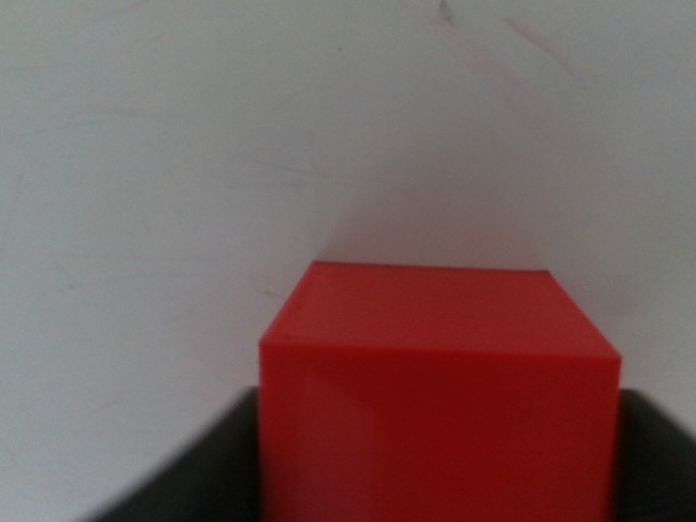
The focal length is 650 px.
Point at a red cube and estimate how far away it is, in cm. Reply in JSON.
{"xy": [440, 390], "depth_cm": 9.8}
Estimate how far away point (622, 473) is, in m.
0.104
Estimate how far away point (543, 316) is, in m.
0.119
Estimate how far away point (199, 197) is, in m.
0.146
